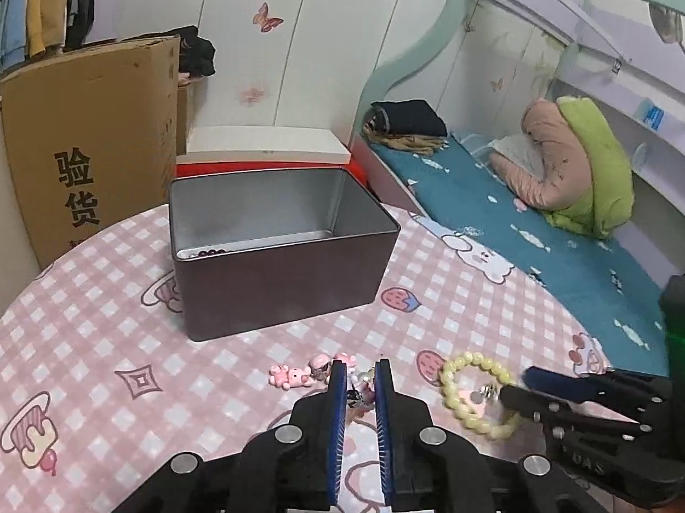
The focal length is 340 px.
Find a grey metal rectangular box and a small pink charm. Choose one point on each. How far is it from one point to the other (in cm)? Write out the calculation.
Grey metal rectangular box: pixel (268, 248), depth: about 17.7 cm
Small pink charm: pixel (284, 376), depth: about 19.4 cm
Gap in the image plane: about 7.5 cm
Depth gap = 19.4 - 17.7 = 1.7 cm
Distance = sqrt(gap in the image plane^2 + depth gap^2) = sqrt(7.5^2 + 1.7^2) = 7.7 cm
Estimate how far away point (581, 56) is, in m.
1.389
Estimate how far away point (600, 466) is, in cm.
11.6
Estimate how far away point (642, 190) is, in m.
1.241
